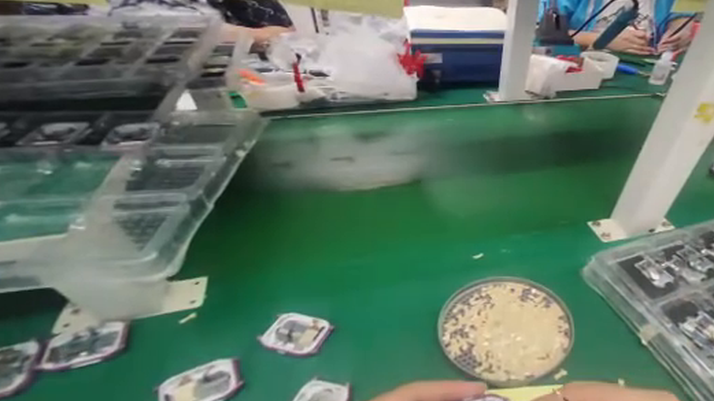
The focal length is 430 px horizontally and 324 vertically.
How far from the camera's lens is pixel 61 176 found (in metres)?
0.414

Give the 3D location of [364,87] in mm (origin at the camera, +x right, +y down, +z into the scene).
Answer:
(10, -257, 744)

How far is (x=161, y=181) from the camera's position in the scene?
396 millimetres

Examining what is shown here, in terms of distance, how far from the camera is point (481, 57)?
0.767 meters

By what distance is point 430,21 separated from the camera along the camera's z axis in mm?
782

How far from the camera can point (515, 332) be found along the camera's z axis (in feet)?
1.197

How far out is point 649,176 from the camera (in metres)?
0.352

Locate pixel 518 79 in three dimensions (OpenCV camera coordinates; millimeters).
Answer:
(274, -287, 697)

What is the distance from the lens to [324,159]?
0.690 meters

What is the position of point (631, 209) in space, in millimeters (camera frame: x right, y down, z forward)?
(288, 19, 404)

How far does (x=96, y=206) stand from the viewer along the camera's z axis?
36.8 centimetres

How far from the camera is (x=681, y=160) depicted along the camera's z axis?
12.82 inches
